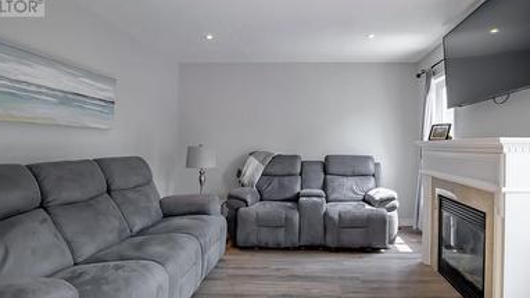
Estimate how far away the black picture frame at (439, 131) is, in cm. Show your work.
Edges: (429, 132), (450, 132)
Physical span: about 22.6 cm
Span in pixels = 450 - 429 = 21 px
Focal length: about 330 px
Distance from the camera = focal length * physical span / span in pixels = 330 * 22.6 / 21 = 355.1 cm
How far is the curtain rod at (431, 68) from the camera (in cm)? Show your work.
Edges: (415, 76), (443, 61)
Physical span: about 40.8 cm
Span in pixels = sqrt((443 - 415)^2 + (76 - 61)^2) = 32 px
Distance from the camera = focal length * physical span / span in pixels = 330 * 40.8 / 32 = 420.7 cm
